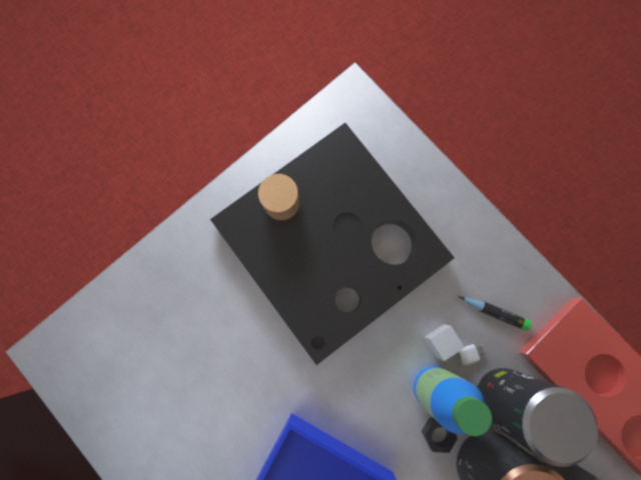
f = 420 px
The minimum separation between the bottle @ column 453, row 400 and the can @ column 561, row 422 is 2.1 cm.
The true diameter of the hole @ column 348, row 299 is 2.9 cm.
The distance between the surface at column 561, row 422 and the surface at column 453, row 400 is 9.1 cm.
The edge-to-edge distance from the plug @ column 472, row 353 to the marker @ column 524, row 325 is 3.4 cm.
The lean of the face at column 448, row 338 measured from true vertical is 90°.
